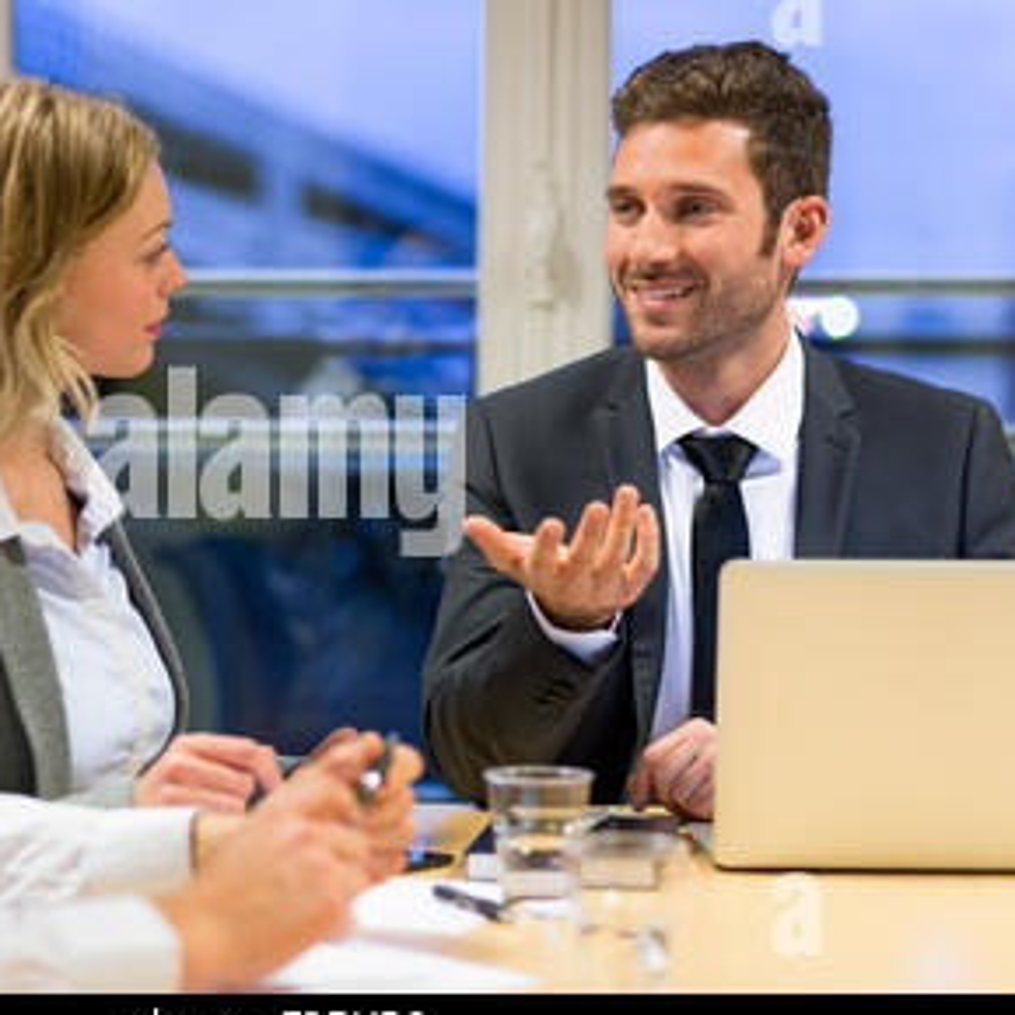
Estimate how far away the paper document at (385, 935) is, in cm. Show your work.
Edge pixels: (265, 984), (536, 984)
Real size across the line of sight ≈ 19.7 cm
Size in pixels = 536 − 265 = 271 px
Focal length ≈ 1890 px
Depth = focal length × real size / size in pixels = 1890 × 19.7 / 271 = 137.4 cm
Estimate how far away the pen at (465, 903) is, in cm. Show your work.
Edge pixels: (432, 885), (506, 916)
Real size across the line of sight ≈ 6.5 cm
Size in pixels = √((506 − 432)² + (916 − 885)²) = 80 px
Depth = focal length × real size / size in pixels = 1890 × 6.5 / 80 = 153.6 cm
